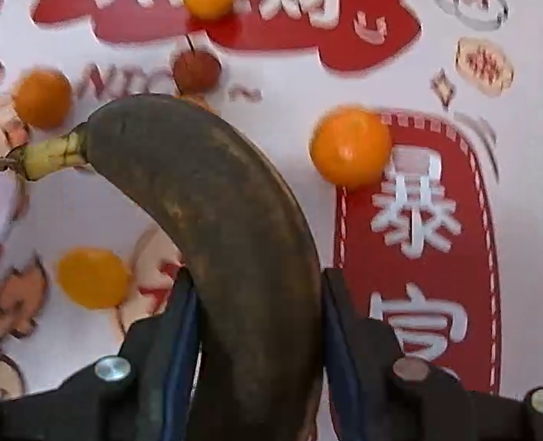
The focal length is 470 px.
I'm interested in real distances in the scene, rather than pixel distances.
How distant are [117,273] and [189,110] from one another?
4.84 inches

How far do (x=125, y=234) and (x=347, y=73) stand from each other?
0.600ft

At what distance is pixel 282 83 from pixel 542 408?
0.884 feet

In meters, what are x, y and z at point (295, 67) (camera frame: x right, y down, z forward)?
(0.017, -0.105, 0.309)

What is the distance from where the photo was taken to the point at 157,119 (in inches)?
4.77

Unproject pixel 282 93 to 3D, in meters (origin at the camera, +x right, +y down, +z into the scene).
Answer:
(0.007, -0.083, 0.299)

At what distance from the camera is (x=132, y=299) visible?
0.769 feet

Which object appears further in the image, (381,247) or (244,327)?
(381,247)

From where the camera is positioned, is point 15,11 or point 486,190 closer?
point 486,190

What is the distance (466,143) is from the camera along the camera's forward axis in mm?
287

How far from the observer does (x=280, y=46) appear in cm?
31.9

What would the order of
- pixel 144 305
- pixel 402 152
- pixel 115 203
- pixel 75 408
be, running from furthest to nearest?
pixel 402 152, pixel 115 203, pixel 144 305, pixel 75 408

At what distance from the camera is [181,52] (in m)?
0.280

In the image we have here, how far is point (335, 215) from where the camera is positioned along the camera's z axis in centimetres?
26.1

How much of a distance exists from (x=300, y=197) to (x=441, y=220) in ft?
0.276

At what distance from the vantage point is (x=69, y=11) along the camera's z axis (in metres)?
0.332

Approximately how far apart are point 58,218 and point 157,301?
0.079m

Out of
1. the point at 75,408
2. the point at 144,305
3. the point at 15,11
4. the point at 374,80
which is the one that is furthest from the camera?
the point at 15,11

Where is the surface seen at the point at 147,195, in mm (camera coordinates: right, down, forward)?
(-32, -6, 120)

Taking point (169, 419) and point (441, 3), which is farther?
point (441, 3)

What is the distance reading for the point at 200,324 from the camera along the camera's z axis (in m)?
0.107

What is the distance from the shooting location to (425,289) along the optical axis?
24.3 centimetres
